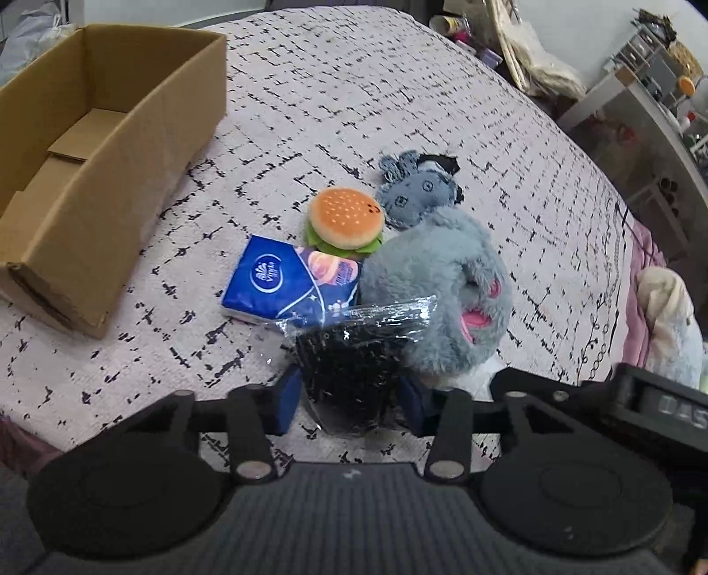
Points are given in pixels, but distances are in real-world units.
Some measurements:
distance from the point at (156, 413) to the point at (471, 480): 83 mm
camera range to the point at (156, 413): 78 mm
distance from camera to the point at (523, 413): 80 mm
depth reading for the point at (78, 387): 133 mm
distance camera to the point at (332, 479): 58 mm
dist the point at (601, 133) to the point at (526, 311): 864 mm
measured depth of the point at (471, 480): 58 mm
